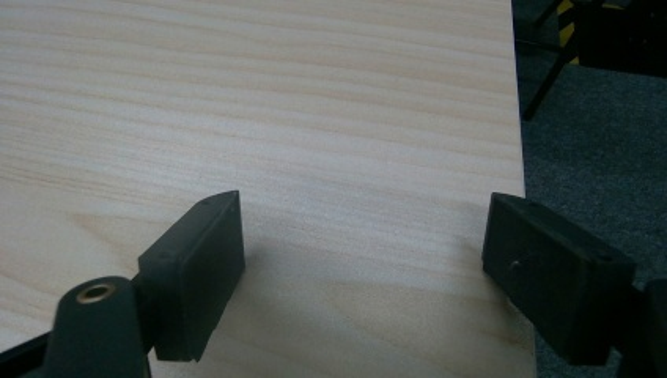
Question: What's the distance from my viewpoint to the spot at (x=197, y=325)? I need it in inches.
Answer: About 2.5 inches.

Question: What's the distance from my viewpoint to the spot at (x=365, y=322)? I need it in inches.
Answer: About 3.8 inches.

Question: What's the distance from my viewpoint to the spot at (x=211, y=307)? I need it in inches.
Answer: About 2.8 inches.

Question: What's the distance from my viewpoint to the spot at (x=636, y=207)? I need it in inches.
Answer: About 34.3 inches.

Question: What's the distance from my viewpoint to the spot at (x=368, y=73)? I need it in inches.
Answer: About 5.7 inches.

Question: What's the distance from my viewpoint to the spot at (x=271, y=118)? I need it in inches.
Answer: About 5.2 inches.

